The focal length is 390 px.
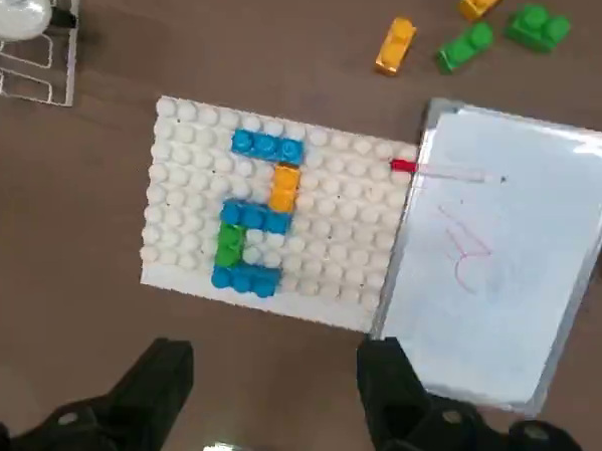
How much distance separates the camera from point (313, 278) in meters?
0.588

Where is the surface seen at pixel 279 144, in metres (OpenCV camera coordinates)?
(-0.028, -0.107, 0.511)

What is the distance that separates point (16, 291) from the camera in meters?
0.664

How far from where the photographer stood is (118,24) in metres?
0.568

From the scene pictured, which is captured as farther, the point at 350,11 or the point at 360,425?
the point at 360,425

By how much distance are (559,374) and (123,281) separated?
72.6cm

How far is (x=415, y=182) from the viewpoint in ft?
1.810

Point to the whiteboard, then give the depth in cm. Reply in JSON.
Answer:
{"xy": [541, 281], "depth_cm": 57.3}

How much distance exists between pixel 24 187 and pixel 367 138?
551 mm

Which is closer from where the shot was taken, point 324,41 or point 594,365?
point 324,41

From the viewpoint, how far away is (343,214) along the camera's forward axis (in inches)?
22.17

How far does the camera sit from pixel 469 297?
1.921 feet

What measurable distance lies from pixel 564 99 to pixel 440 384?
46.2 centimetres

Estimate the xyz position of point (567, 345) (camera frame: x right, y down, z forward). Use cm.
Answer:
(42.1, 18.9, 60.8)

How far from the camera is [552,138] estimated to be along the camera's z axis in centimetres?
53.0

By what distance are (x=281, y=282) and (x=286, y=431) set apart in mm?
289

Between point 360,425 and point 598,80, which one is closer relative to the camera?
point 598,80

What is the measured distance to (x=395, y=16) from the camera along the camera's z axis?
53.7 centimetres

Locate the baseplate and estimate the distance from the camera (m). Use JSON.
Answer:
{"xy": [180, 210], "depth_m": 0.585}
